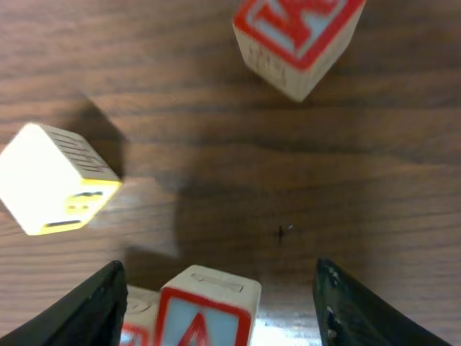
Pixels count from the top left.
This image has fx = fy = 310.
Looking at the picture, what's the actual width of the dragonfly-marked cube at (53, 182)? Round it. Say it as you would aloud. Answer: four centimetres
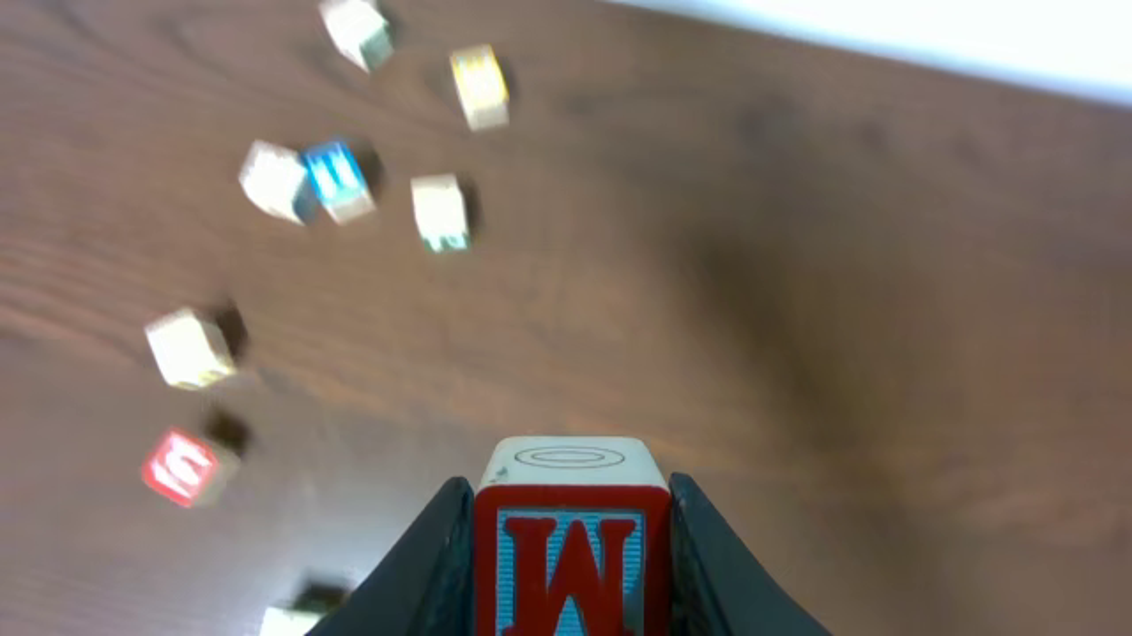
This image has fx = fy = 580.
Looking at the picture, what's the actual width of the red-edged block at (190, 467)? Round it. Say it as you would aloud. Answer: four centimetres
